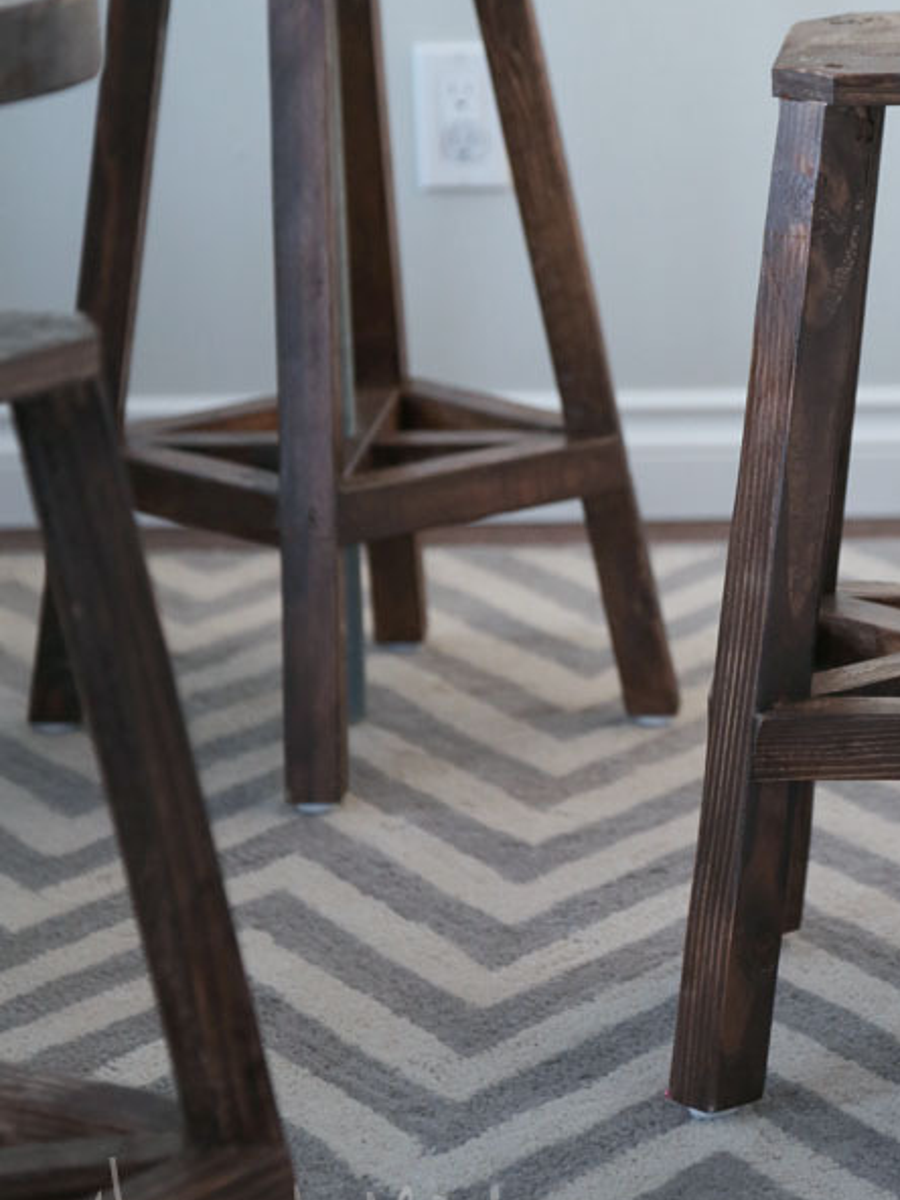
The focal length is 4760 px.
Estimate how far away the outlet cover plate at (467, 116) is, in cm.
369.6
